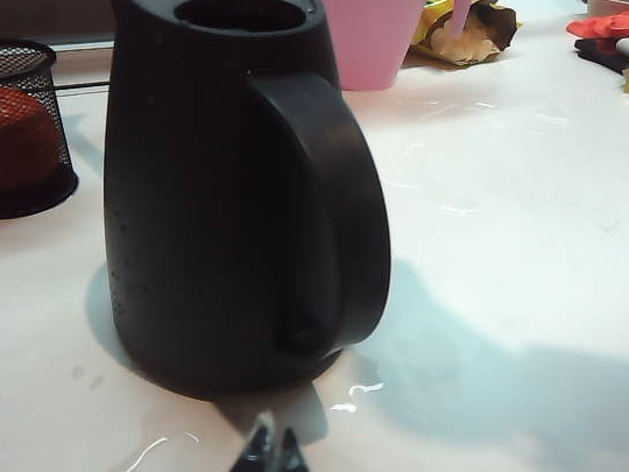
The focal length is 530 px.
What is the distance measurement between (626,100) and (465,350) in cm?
51.2

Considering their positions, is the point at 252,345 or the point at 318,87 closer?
the point at 318,87

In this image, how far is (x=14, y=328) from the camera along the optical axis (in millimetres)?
290

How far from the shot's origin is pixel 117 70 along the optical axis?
20.9cm

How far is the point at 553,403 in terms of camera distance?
10.49 inches

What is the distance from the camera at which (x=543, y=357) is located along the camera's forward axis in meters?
0.292

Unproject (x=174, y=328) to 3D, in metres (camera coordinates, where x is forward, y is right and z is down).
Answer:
(0.235, -0.062, 0.041)

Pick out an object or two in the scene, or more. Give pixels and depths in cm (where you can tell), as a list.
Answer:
- black mesh holder (0, 126)
- kettle (234, 180): 19.7 cm

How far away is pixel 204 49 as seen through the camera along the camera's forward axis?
0.597ft

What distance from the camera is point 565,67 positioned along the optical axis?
745mm

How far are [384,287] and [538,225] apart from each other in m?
0.263

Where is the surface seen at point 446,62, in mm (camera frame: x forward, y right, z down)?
(728, 182, -239)

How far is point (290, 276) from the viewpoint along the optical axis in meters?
0.219

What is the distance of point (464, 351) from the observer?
292mm

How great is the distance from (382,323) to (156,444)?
0.449ft

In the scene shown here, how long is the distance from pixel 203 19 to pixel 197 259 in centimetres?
9.6

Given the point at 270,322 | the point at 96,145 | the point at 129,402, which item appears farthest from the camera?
the point at 96,145

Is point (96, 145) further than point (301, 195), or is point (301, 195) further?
point (96, 145)
